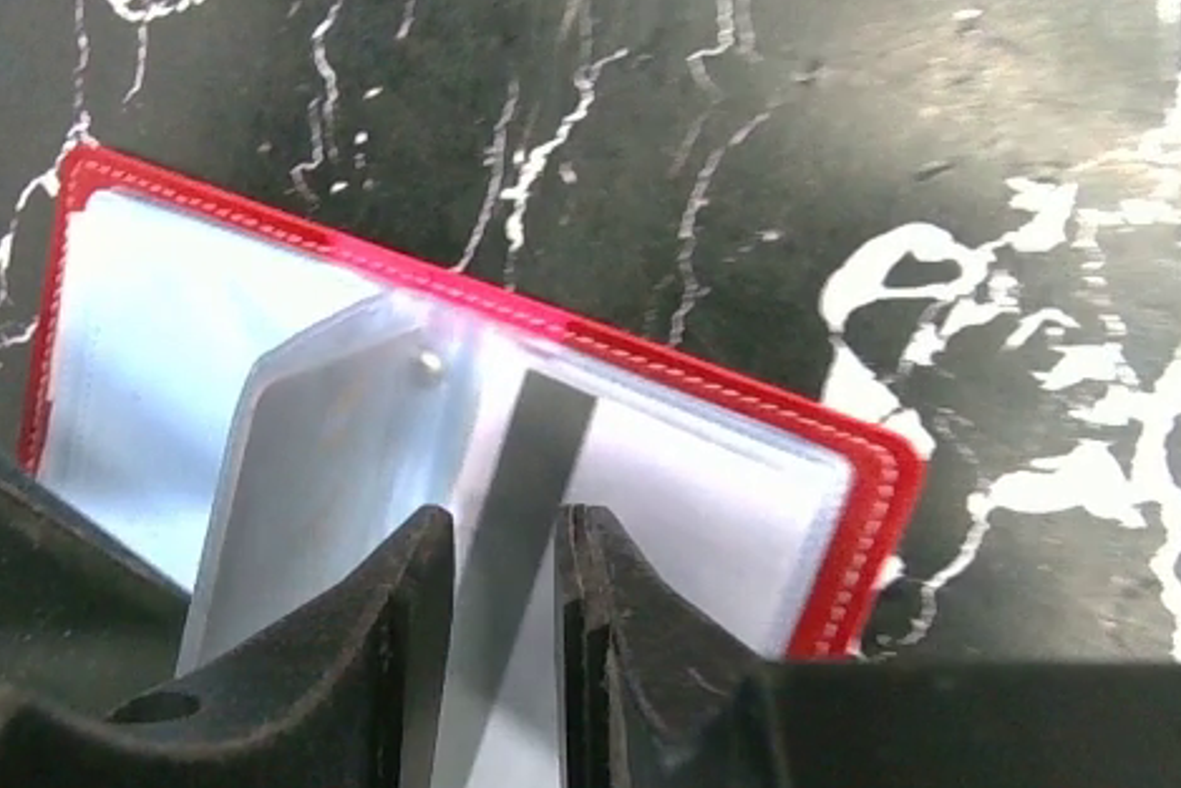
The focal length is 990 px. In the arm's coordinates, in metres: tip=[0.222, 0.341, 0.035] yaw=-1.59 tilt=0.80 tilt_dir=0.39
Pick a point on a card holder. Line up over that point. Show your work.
Card holder: at (192, 290)
Where the gripper would land: (541, 499)
Gap right in the image ≈ -0.061 m
Gap up in the image ≈ 0.034 m
Image right, in the arm's axes = (cos(yaw), sin(yaw)) = (cos(-1.59), sin(-1.59)) = (-0.019, -1.000)
Image up, in the arm's axes = (-sin(yaw), cos(yaw)) = (1.000, -0.019)
Move = gap right × image right + gap up × image up = -0.061 × (-0.019, -1.000) + 0.034 × (1.000, -0.019) = (0.035, 0.060) m
New position = tip + move = (0.222, 0.341) + (0.035, 0.060) = (0.257, 0.401) m
Length of the move = √(0.035² + 0.060²) = 0.069 m
Lined up to begin with (within 0.02 m)? 0.069 ≥ 0.02, so no
